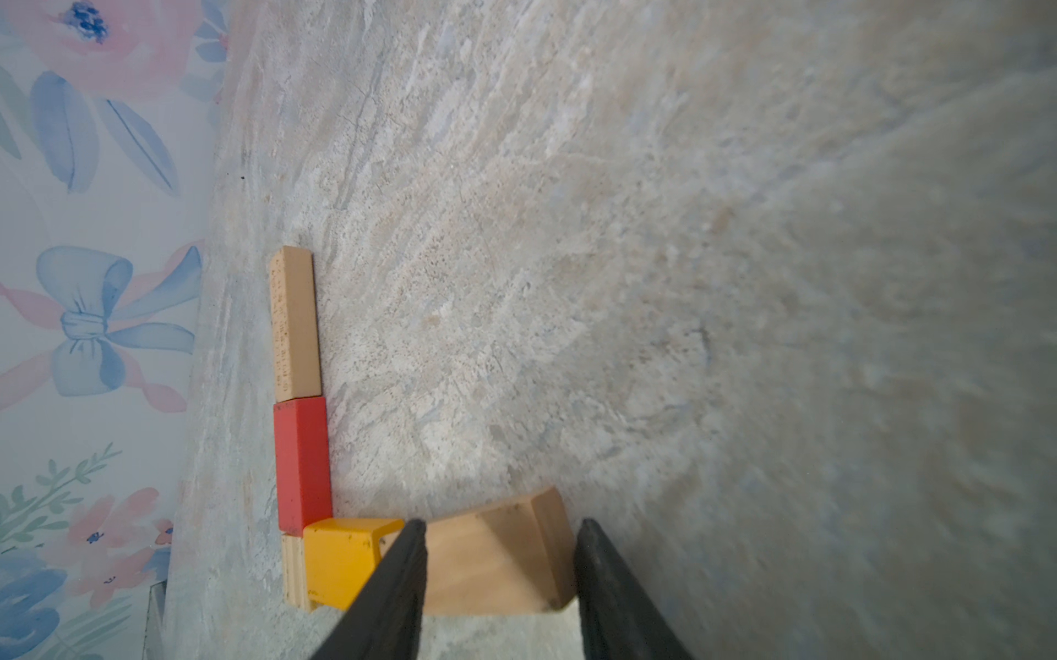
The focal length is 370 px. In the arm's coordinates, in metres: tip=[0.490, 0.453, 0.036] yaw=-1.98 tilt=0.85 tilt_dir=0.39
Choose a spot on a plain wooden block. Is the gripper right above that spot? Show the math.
Plain wooden block: pixel (491, 565)
Where the gripper would land: (509, 539)
Error right in the image ≈ -0.006 m
Error up in the image ≈ -0.008 m
Image right, in the arm's axes = (cos(yaw), sin(yaw)) = (cos(-1.98), sin(-1.98)) = (-0.398, -0.917)
Image up, in the arm's axes = (-sin(yaw), cos(yaw)) = (0.917, -0.398)
Move = error right · image right + error up · image up = -0.006 · (-0.398, -0.917) + (-0.008) · (0.917, -0.398) = (-0.005, 0.009) m
Target = tip + move = (0.490, 0.453) + (-0.005, 0.009) = (0.485, 0.462) m
Length of the move = √((-0.005)² + 0.009²) = 0.010 m
Lined up (within 0.02 m)? 0.010 < 0.02, so yes
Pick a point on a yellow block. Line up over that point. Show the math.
Yellow block: pixel (339, 562)
Where the gripper would land: (509, 539)
Error right in the image ≈ -0.087 m
Error up in the image ≈ -0.033 m
Image right, in the arm's axes = (cos(yaw), sin(yaw)) = (cos(-1.98), sin(-1.98)) = (-0.398, -0.917)
Image up, in the arm's axes = (-sin(yaw), cos(yaw)) = (0.917, -0.398)
Move = error right · image right + error up · image up = -0.087 · (-0.398, -0.917) + (-0.033) · (0.917, -0.398) = (0.004, 0.093) m
Target = tip + move = (0.490, 0.453) + (0.004, 0.093) = (0.494, 0.546) m
Length of the move = √(0.004² + 0.093²) = 0.093 m
Lined up before moving (within 0.02 m)? 0.093 ≥ 0.02, so no
